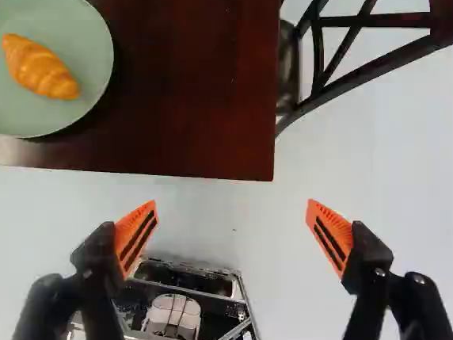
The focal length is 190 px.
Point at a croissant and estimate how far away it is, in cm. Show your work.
Position in the image: (41, 68)
Edges: (29, 90), (48, 48)
Size in the image = √((48 − 29)² + (90 − 48)²) = 46 px
True size ≈ 6.8 cm
Distance from the camera = focal length × true size / size in the image = 190 × 6.8 / 46 = 28.1 cm
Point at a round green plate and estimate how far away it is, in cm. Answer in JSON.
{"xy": [89, 53], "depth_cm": 30.2}
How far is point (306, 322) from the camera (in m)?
1.040
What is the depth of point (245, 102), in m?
0.336
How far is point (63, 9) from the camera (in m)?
0.300
